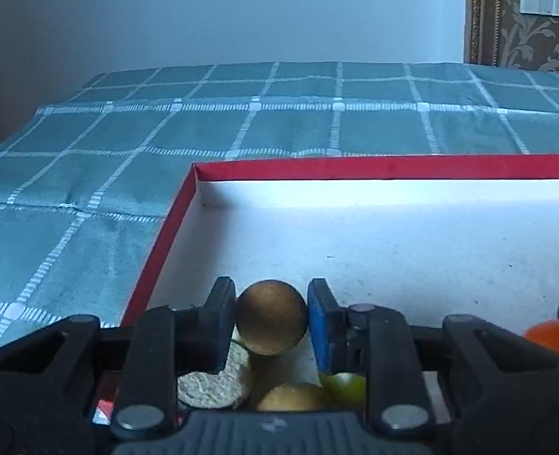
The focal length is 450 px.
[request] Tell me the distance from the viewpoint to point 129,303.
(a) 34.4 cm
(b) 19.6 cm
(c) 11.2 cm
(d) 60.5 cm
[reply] b
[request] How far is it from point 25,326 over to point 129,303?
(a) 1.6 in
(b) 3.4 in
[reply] b
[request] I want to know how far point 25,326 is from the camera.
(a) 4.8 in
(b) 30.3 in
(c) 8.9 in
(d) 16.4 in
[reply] c
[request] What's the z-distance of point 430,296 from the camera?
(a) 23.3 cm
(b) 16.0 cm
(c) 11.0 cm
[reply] a
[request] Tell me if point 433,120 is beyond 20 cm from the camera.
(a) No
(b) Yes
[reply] b
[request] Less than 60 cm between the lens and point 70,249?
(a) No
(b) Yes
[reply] b
